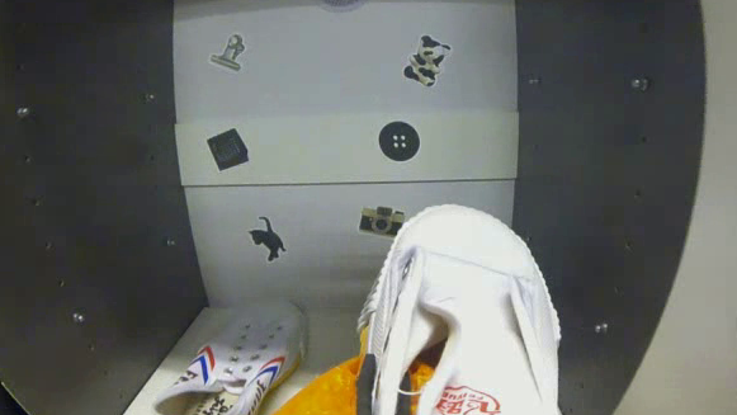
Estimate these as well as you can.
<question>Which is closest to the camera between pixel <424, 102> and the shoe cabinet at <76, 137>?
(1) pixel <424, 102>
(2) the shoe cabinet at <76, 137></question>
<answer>(2) the shoe cabinet at <76, 137></answer>
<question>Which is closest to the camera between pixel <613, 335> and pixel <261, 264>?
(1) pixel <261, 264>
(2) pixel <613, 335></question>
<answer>(2) pixel <613, 335></answer>
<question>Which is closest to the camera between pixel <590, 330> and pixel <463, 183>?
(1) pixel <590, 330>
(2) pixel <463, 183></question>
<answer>(1) pixel <590, 330></answer>
